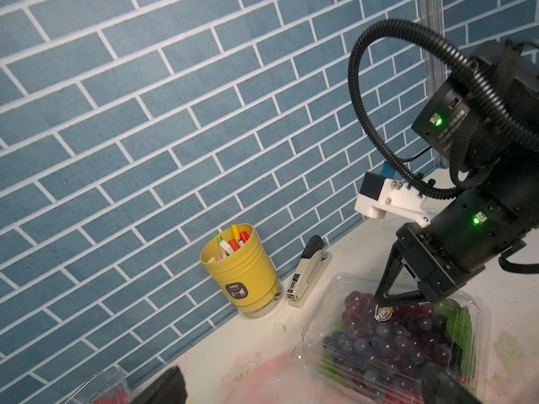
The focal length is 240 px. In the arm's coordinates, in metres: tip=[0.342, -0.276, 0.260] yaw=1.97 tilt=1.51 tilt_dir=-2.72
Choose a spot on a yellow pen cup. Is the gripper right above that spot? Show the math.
Yellow pen cup: at (239, 269)
Going straight down, the gripper lands: below the image
Gap right in the image ≈ -0.169 m
Gap up in the image ≈ 0.285 m
Image right, in the arm's axes = (cos(yaw), sin(yaw)) = (cos(1.97), sin(1.97)) = (-0.389, 0.921)
Image up, in the arm's axes = (-sin(yaw), cos(yaw)) = (-0.921, -0.389)
Move = gap right × image right + gap up × image up = -0.169 × (-0.389, 0.921) + 0.285 × (-0.921, -0.389) = (-0.197, -0.267) m
New position = tip + move = (0.342, -0.276) + (-0.197, -0.267) = (0.145, -0.543) m
Distance to move = √((-0.197)² + (-0.267)²) = 0.332 m
Lined up (within 0.02 m)? 0.332 ≥ 0.02, so no
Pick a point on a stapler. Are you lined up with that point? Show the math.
Stapler: at (308, 271)
Going straight down, the gripper lands: below the image
Gap right in the image ≈ -0.067 m
Gap up in the image ≈ 0.339 m
Image right, in the arm's axes = (cos(yaw), sin(yaw)) = (cos(1.97), sin(1.97)) = (-0.389, 0.921)
Image up, in the arm's axes = (-sin(yaw), cos(yaw)) = (-0.921, -0.389)
Move = gap right × image right + gap up × image up = -0.067 × (-0.389, 0.921) + 0.339 × (-0.921, -0.389) = (-0.286, -0.194) m
New position = tip + move = (0.342, -0.276) + (-0.286, -0.194) = (0.056, -0.470) m
Distance to move = √((-0.286)² + (-0.194)²) = 0.346 m
Lined up (within 0.02 m)? 0.346 ≥ 0.02, so no
